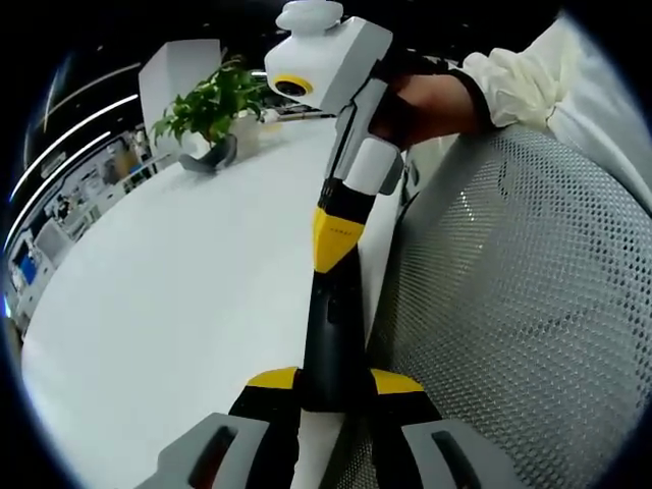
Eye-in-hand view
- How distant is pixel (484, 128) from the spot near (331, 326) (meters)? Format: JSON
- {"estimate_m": 0.192}
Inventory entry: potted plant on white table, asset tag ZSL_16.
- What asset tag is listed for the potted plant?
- The potted plant's asset tag is ZSL_16.
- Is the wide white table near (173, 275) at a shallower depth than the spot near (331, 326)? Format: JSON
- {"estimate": false}
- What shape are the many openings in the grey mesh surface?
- Small and round
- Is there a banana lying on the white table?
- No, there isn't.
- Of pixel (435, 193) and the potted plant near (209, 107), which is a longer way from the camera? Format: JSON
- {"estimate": "potted plant near (209, 107)"}
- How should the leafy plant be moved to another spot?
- Hold it by its pot and keep it upright so the leaves aren't crushed.
